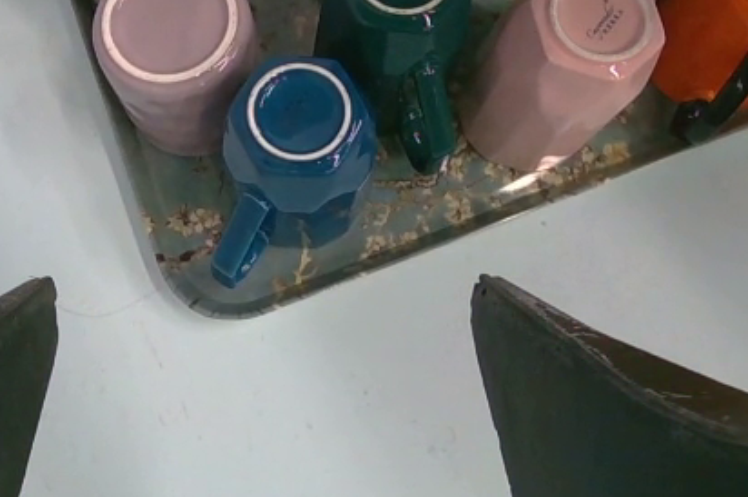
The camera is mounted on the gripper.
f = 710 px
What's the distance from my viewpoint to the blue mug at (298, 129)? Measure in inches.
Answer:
12 in
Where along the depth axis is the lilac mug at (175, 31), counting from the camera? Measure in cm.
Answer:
36 cm
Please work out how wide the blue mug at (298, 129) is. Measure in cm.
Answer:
7 cm
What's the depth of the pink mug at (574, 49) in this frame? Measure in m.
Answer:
0.32 m
